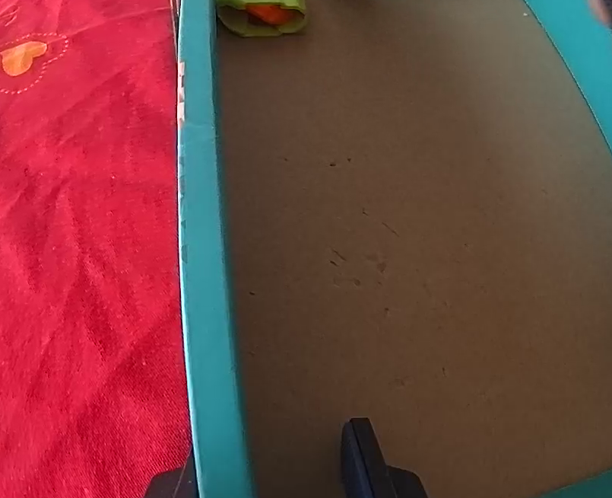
Tell me the distance from the viewpoint to the surface at 77,122. Use a full sentence. -> The camera depth at the surface at 77,122 is 186mm.
How far away from the viewer does the surface at 556,228 sit? Use a full sentence. -> From where the picture was taken, the surface at 556,228 is about 171mm away.
Estimate depth: the surface at 440,308. Use a full sentence. -> The camera is separated from the surface at 440,308 by 154mm.
Would you say the surface at 174,388 lies more than 270mm from where the camera is? -> No.
